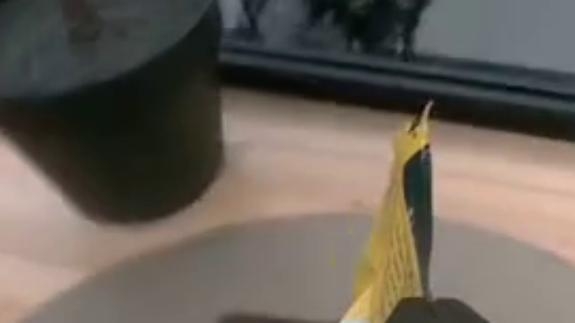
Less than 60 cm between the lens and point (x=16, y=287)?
Yes.

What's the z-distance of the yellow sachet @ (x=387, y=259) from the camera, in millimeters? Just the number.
124

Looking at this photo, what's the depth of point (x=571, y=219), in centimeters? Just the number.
30.7

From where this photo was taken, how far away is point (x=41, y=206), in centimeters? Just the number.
36.4

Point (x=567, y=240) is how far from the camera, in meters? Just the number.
0.300

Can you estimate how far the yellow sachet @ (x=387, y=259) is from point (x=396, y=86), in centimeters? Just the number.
24.9

